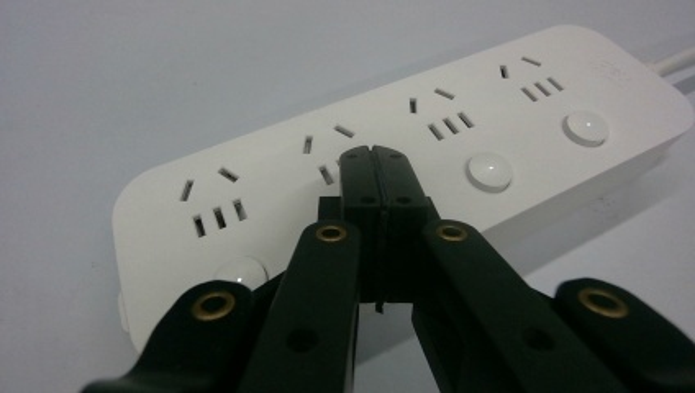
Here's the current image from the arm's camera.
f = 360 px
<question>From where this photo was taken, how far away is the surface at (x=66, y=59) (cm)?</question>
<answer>around 20.0cm</answer>
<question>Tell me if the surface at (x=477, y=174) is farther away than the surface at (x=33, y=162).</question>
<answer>no</answer>
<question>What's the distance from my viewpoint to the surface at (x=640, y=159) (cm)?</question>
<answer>around 12.6cm</answer>
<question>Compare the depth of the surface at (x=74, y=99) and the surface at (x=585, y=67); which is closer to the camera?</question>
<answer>the surface at (x=585, y=67)</answer>
